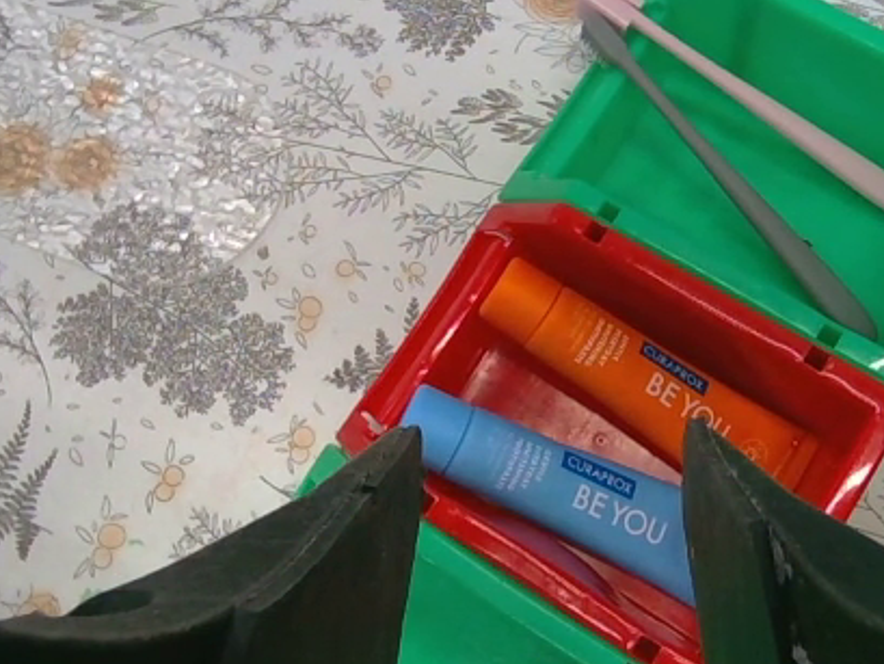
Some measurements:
The straight-line distance between the gripper tips and the blue toothpaste is 182mm.
The straight-line distance between the gripper tips and the grey toothbrush is 235mm.
The straight-line distance between the gripper tips and the orange tube is 184mm.
